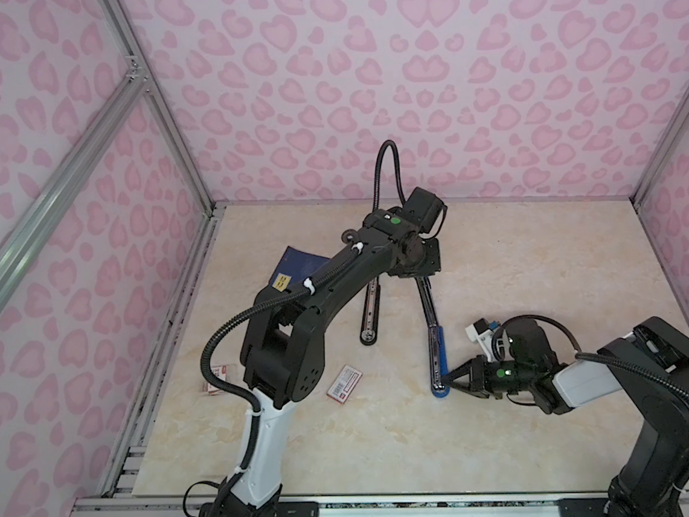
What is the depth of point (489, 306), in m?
1.02
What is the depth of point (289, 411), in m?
0.56
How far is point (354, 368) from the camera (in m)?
0.92
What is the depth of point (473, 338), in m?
0.89
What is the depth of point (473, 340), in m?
0.89
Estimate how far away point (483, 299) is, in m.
1.04
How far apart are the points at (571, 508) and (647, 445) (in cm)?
26.6
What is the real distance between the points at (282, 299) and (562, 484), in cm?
61.1
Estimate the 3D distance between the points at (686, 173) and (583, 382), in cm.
70.6
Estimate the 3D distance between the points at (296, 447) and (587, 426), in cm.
54.8
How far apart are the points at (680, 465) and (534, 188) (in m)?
0.81
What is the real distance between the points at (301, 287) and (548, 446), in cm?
57.5
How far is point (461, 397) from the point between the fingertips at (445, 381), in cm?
4.3
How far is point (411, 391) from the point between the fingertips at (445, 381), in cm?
7.1
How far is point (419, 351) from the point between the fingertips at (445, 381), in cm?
8.9
